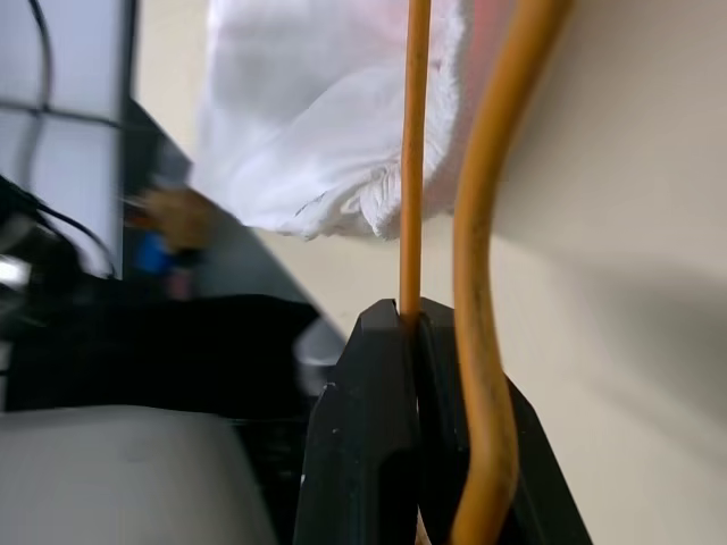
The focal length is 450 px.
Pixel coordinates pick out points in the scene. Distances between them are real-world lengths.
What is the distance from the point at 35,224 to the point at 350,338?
38.0 centimetres

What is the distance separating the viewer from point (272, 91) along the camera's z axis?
25.5 cm

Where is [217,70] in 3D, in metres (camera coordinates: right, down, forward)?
(-0.087, -0.125, 0.275)

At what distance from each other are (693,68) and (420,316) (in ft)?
0.295

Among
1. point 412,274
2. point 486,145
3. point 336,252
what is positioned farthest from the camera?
point 336,252

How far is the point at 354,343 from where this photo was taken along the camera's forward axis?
76 millimetres

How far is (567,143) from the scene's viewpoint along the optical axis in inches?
5.05

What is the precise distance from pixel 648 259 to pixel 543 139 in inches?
1.81

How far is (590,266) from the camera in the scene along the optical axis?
0.413 ft

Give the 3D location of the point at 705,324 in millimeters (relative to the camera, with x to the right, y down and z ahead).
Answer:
(82, 12, 105)

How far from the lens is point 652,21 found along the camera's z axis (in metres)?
0.109

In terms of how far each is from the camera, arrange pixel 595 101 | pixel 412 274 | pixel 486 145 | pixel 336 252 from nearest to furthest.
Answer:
pixel 486 145
pixel 412 274
pixel 595 101
pixel 336 252

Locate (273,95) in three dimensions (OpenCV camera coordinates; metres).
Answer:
(-0.048, -0.101, 0.255)

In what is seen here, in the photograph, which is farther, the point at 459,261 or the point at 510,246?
the point at 510,246

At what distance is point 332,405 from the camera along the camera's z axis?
0.064 metres

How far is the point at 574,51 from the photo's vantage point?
0.409ft

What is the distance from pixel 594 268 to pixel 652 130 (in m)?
0.038

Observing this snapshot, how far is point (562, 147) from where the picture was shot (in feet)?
0.424

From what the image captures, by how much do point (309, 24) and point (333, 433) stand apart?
0.216m

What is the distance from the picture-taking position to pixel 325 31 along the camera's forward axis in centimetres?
21.3

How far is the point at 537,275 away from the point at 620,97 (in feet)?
0.176

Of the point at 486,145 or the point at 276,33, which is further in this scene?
the point at 276,33

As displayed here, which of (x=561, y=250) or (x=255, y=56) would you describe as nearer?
(x=561, y=250)
